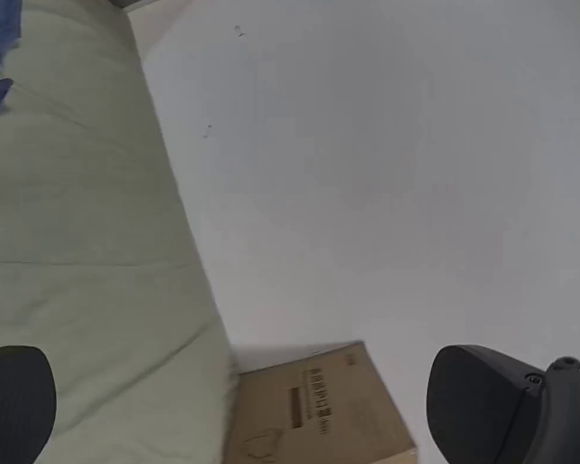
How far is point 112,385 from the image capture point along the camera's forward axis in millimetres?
399

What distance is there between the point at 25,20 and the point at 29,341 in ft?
1.503

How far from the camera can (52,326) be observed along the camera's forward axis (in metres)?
0.316

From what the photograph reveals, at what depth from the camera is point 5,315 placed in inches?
9.82

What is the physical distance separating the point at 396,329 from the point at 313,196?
2.020 feet

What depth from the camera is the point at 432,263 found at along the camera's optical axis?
3.951ft

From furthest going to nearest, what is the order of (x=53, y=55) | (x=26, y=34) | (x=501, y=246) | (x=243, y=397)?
(x=501, y=246) > (x=243, y=397) > (x=53, y=55) > (x=26, y=34)

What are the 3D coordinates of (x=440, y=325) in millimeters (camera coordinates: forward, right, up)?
(1248, 606, -381)

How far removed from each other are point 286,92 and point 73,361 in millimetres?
1028

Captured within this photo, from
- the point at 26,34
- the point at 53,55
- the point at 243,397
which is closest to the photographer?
the point at 26,34

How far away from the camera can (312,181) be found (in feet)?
3.771

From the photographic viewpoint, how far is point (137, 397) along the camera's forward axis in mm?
451

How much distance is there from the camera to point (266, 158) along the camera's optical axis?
1134mm

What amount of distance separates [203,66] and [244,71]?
0.153m

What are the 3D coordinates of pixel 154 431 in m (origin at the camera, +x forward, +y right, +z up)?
(0.460, -0.207, -0.336)

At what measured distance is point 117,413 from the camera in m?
0.388

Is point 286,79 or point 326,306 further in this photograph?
point 326,306

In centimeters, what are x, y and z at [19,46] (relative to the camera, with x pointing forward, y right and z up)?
(30.9, -37.2, 25.3)

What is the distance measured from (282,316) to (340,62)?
94.6 cm

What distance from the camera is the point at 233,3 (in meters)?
1.027

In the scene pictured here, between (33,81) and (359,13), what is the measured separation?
3.632 ft

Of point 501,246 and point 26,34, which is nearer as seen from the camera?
point 26,34
